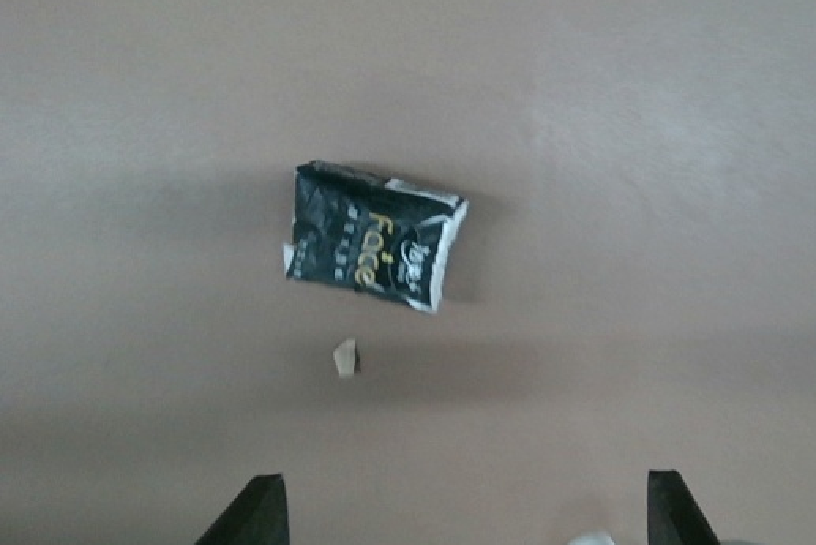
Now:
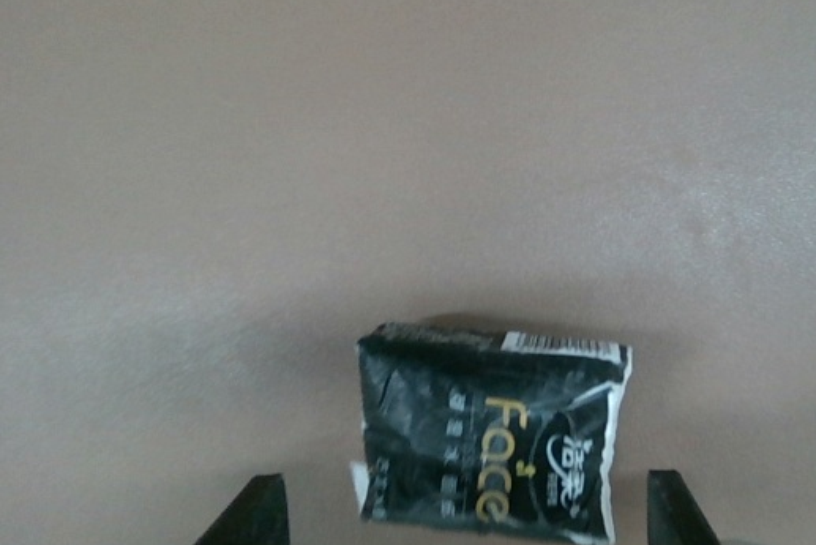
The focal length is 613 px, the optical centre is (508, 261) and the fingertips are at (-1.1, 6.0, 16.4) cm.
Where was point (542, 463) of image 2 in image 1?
[397, 255]
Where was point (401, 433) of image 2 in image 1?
[316, 226]
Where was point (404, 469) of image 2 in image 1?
[316, 248]
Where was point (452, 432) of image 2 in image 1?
[347, 229]
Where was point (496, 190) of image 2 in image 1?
[402, 84]
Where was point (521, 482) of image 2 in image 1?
[384, 264]
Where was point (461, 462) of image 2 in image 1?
[350, 248]
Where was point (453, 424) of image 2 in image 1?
[348, 225]
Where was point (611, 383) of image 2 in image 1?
[445, 216]
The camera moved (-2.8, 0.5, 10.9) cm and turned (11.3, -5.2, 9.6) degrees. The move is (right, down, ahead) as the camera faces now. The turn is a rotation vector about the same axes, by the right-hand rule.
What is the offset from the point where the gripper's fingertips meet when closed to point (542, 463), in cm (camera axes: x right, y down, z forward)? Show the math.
Match in image 1: (397, 255)
Lens distortion: small
Corrected for the turn = (397, 255) rotated by (-11.3, 5.2, -9.6) degrees = (463, 390)
Disparity in x = 463 - 542 = -79 px
Pixels from centre = 463 - 508 = -45 px
Depth = (focal length * move right - pixels from centre * move ahead) / disparity = (613 * (-2.8) - (-45) * 10.9) / (-79) = (-1716.4 - (-490.5)) / (-79) = -1225.9 / (-79) = 15.5 cm
Right of the camera = (x - centre x) * depth / focal length = (542 - 508) * 15.5 / 613 = 0.9 cm
Down from the camera = (y - centre y) * depth / focal length = (463 - 261) * 15.5 / 613 = 5.1 cm
From the fingertips = (right, down, depth) - fingertips = (0.9, 5.1, 15.5) - (-1.1, 6.0, 16.4) = (2.0, -0.9, -0.9) cm
Between the fingers? yes
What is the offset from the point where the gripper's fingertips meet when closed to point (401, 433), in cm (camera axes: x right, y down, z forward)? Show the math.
Match in image 1: (316, 226)
Lens distortion: small
Corrected for the turn = (316, 226) rotated by (-11.3, 5.2, -9.6) degrees = (380, 374)
Disparity in y = 374 - 433 = -59 px
Pixels from centre = 374 - 261 = 113 px
Depth = (focal length * move down - pixels from centre * move ahead) / disparity = (613 * 0.5 - 113 * 10.9) / (-59) = (306.5 - 1231.7) / (-59) = -925.2 / (-59) = 15.7 cm
Right of the camera = (x - centre x) * depth / focal length = (401 - 508) * 15.7 / 613 = -2.7 cm
Down from the camera = (y - centre y) * depth / focal length = (433 - 261) * 15.7 / 613 = 4.4 cm
From the fingertips = (right, down, depth) - fingertips = (-2.7, 4.4, 15.7) - (-1.1, 6.0, 16.4) = (-1.6, -1.6, -0.7) cm
Between the fingers? maybe
